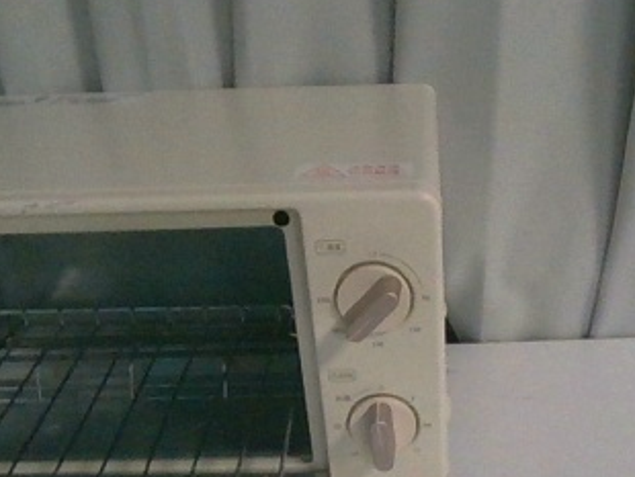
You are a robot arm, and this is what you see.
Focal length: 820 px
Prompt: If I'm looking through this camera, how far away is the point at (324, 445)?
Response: 41.1 centimetres

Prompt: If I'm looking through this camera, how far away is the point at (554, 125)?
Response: 53.3 centimetres

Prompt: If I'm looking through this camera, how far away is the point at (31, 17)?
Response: 54.2 centimetres

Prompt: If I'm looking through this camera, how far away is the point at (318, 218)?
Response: 36.5 centimetres

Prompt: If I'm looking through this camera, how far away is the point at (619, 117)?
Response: 52.9 centimetres

